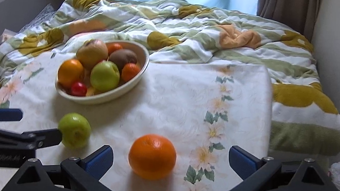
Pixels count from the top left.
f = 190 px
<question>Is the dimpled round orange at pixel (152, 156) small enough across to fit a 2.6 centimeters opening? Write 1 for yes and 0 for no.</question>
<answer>0</answer>
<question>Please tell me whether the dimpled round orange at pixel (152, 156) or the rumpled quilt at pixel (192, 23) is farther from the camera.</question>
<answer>The rumpled quilt.</answer>
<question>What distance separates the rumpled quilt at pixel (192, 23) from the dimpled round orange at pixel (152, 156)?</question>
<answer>~92.7 centimeters.</answer>
